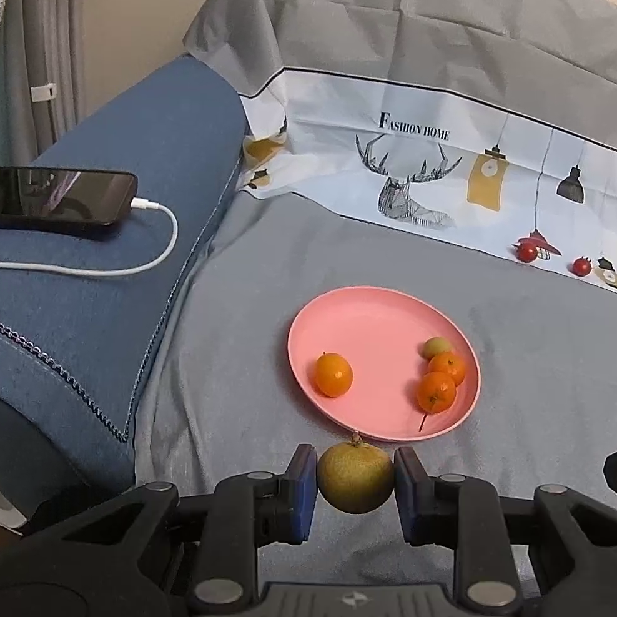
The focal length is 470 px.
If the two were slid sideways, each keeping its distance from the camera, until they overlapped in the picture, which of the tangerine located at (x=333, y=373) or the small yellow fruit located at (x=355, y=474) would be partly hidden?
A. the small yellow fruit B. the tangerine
B. the tangerine
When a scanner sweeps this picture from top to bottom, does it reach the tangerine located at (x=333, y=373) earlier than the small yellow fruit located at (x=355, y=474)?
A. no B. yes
B. yes
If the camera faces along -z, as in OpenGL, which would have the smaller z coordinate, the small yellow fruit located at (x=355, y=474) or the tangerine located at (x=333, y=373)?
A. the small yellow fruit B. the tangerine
B. the tangerine
